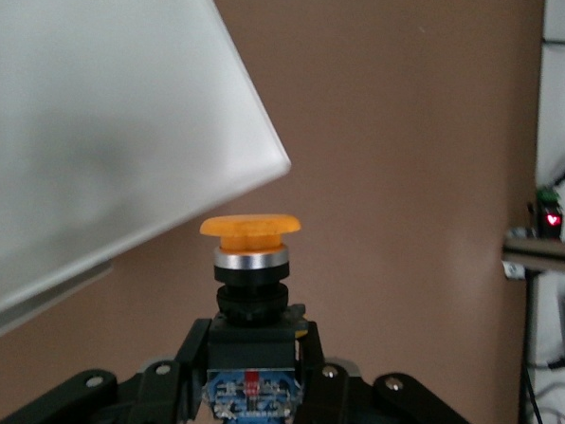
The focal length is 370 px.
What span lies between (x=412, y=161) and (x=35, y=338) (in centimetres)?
55.9

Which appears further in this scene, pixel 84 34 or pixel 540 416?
pixel 540 416

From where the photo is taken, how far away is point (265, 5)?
494 mm

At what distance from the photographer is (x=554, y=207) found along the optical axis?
525mm

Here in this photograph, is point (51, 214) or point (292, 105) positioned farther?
point (292, 105)

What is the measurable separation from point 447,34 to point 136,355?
624 millimetres

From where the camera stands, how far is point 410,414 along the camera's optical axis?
0.096 meters

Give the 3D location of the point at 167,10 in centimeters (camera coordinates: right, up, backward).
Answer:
(-9.0, 15.7, -28.2)

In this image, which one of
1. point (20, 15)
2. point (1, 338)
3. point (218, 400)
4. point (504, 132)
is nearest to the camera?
point (218, 400)

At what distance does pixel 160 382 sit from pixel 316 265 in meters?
0.412

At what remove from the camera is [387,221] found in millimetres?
525

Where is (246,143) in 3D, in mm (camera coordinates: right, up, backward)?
(-29, 55, -295)

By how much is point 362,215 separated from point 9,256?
40.4 cm

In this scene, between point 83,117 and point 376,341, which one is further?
point 376,341

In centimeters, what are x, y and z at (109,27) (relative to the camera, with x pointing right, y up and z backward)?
(-13.2, 14.1, -27.5)

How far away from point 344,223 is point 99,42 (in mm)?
363

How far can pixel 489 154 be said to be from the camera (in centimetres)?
54.1

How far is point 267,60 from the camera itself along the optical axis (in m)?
0.496

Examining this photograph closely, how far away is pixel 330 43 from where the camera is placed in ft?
1.663

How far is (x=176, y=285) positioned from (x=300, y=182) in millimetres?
216

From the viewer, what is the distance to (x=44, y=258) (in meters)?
0.268

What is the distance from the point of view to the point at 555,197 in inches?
20.82

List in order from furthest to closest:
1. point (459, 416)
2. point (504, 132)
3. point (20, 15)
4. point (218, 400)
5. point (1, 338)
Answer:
point (504, 132)
point (1, 338)
point (20, 15)
point (218, 400)
point (459, 416)
